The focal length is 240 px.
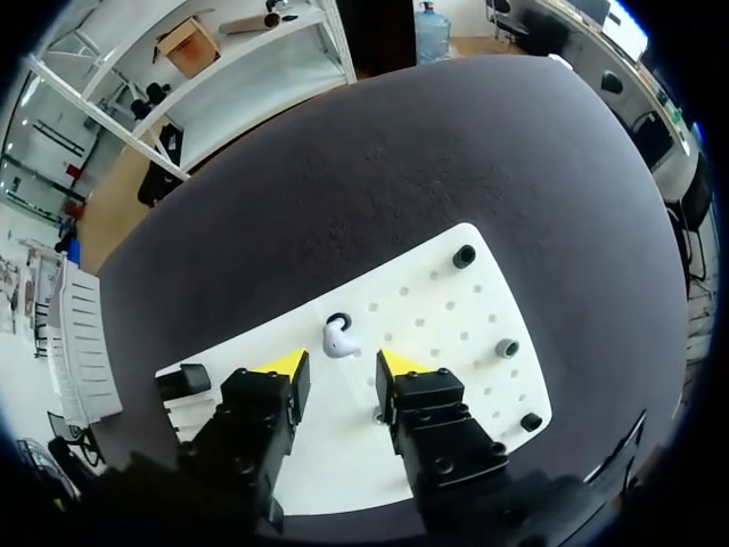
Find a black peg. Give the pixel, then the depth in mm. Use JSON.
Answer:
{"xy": [464, 256], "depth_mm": 130}

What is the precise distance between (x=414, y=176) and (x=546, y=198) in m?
0.110

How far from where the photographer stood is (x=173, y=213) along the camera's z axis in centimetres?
20.1

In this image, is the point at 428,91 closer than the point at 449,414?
No

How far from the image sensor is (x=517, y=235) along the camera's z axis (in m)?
0.135

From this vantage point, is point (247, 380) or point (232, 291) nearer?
point (247, 380)

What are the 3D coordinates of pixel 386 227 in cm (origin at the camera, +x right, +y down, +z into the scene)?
(2.4, -2.5, 15.4)

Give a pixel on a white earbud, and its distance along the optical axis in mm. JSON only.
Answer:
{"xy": [338, 337], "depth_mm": 108}

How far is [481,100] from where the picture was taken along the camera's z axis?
0.163 meters

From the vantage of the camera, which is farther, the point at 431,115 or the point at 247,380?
the point at 431,115

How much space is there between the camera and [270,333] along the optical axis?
0.481 ft

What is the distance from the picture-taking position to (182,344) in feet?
0.543

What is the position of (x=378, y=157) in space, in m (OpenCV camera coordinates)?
(0.021, -0.080, 0.166)

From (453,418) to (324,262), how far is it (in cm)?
11.9

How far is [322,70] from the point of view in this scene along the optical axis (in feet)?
3.387

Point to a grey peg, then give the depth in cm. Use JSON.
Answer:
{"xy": [507, 348], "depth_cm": 11.2}

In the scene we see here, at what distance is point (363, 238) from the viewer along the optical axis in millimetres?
155

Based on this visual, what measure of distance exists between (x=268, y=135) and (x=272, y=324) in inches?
6.73

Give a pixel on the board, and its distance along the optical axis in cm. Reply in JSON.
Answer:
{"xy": [444, 320], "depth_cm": 12.9}

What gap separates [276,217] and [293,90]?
1279 millimetres

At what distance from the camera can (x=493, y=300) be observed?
12.5 cm
